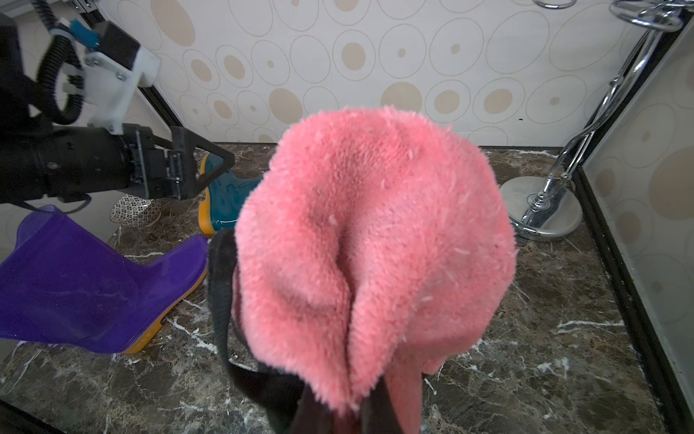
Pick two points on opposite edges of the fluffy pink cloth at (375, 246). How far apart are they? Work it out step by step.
Real size ~ 8.0 cm
Edges: (301, 377), (442, 129)
Size in pixels = sqrt((442 - 301)**2 + (377 - 129)**2) = 285 px
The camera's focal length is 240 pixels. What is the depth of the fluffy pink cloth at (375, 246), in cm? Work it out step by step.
Distance from the camera = focal length * real size / size in pixels = 240 * 8.0 / 285 = 6.7 cm
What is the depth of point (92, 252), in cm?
36.2
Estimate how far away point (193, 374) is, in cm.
42.3
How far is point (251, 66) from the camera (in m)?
0.649
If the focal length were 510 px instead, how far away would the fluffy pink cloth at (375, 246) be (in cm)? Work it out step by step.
Distance from the camera = focal length * real size / size in pixels = 510 * 8.0 / 285 = 14.3 cm
